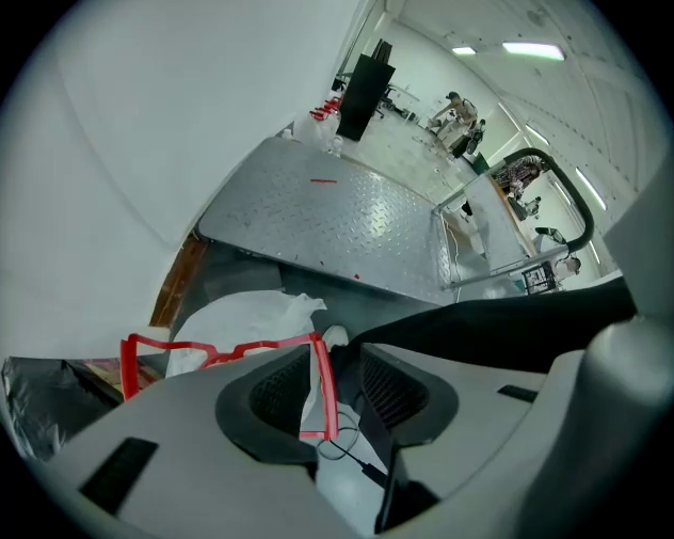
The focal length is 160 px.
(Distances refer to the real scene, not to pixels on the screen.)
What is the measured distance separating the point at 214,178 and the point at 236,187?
91mm

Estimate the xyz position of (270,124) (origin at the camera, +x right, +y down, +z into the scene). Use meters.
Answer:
(-0.347, -0.756, 0.635)

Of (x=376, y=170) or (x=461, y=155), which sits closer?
(x=376, y=170)

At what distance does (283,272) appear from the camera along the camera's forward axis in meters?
0.622

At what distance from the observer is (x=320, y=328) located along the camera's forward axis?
616 mm

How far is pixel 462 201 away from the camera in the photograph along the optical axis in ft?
7.163

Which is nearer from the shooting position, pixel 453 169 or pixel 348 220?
pixel 348 220

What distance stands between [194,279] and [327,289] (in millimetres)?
546

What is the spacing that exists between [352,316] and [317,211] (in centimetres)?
44.7

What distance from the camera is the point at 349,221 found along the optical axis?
0.623 meters

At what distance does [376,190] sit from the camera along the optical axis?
0.750 metres

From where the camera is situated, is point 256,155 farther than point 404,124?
No

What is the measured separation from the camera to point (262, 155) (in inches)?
23.71

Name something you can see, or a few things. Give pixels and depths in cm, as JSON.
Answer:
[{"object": "diamond-plate deck", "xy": [337, 213], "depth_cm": 61.6}, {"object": "jug", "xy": [316, 129], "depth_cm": 95.5}]

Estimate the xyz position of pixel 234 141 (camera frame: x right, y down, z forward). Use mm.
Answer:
(-399, -497, 464)

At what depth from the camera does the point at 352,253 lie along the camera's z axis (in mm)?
583

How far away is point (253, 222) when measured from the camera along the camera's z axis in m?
0.493

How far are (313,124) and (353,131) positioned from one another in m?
1.180
